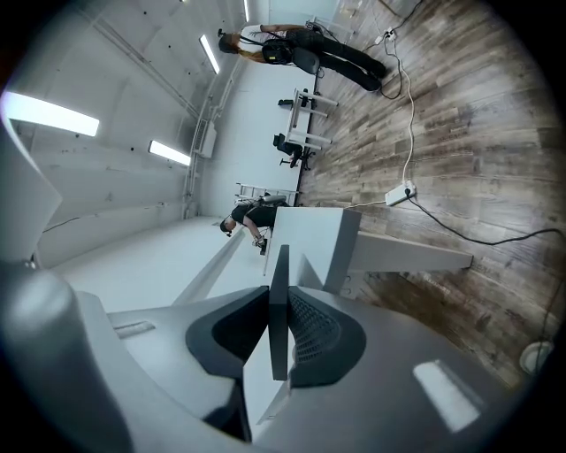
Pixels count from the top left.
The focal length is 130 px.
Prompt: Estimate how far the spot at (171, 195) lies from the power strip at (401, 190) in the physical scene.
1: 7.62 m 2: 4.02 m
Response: 2

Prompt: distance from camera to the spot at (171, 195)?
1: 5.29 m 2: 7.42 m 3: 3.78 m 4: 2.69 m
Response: 4

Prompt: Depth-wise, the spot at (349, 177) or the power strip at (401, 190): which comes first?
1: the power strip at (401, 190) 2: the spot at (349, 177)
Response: 1

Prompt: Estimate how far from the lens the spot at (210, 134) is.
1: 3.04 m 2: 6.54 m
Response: 1

